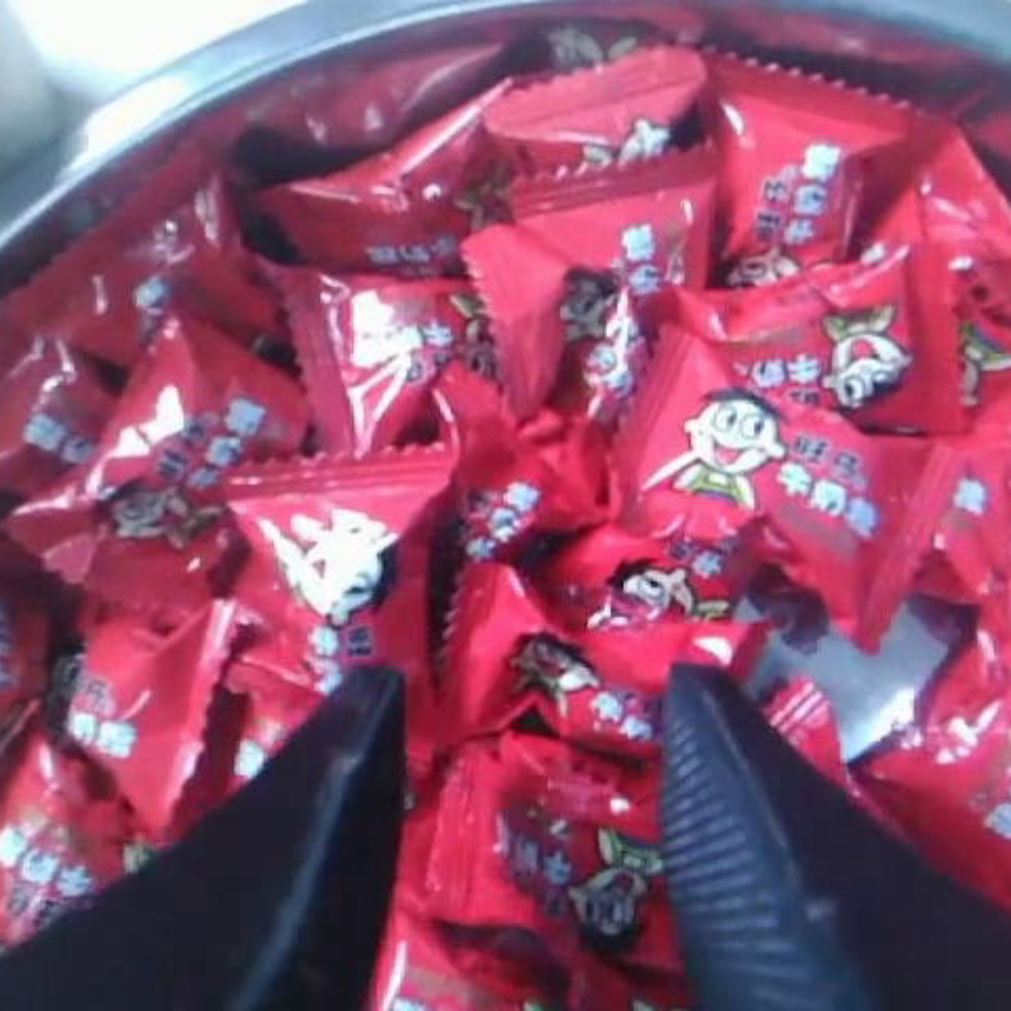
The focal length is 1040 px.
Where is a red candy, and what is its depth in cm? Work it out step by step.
Pixel: (129, 525)
Opposite edges: (84, 585), (264, 362)
Apparent size = sqrt((264 - 84)^2 + (585 - 362)^2) = 287 px
Real size: about 3.9 cm
Distance = focal length * real size / apparent size = 1040 * 3.9 / 287 = 14.1 cm
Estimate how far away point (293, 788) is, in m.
0.087
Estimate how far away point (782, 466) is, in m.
0.129
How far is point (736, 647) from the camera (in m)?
0.137
